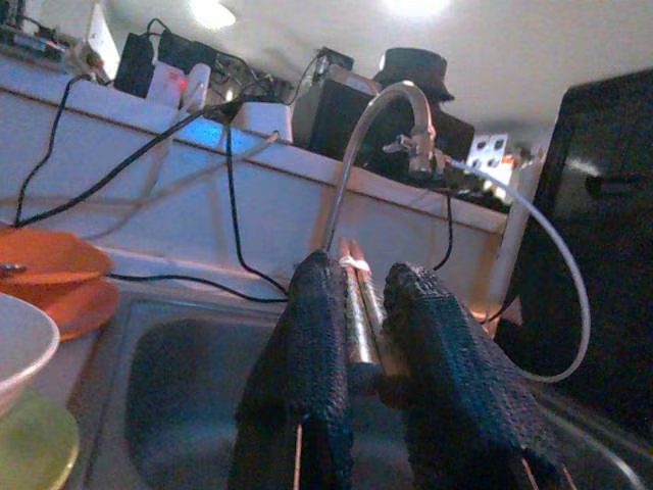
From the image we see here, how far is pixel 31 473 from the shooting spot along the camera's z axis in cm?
18.1

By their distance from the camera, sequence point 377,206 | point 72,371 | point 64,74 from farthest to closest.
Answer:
point 377,206 > point 64,74 > point 72,371

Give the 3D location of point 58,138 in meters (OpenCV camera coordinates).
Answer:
(-0.323, -0.130, 0.481)

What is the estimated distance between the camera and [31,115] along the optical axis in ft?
1.530

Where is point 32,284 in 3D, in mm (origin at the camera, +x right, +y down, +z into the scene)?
(-215, 26, 291)

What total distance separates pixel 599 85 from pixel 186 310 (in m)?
0.644

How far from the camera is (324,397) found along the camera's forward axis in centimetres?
5.8

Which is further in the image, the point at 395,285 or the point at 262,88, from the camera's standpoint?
the point at 262,88

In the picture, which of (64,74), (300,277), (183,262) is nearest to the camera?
(300,277)

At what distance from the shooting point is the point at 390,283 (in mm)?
91

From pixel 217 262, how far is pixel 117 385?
0.959 ft

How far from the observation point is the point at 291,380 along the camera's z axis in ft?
0.197

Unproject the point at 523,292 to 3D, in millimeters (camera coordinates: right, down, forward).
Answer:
(295, 69, 623)

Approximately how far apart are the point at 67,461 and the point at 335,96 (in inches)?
25.48

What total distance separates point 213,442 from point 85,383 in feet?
0.819

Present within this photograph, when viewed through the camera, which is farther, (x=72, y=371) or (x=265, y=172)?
(x=265, y=172)

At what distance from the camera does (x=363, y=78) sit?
0.748 m

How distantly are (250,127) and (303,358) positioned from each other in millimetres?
521

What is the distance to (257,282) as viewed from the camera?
0.595 metres

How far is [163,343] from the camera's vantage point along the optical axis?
436 mm

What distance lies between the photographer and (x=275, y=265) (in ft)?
1.997

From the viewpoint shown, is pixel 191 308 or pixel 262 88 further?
pixel 262 88

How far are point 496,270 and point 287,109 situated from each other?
43.1cm
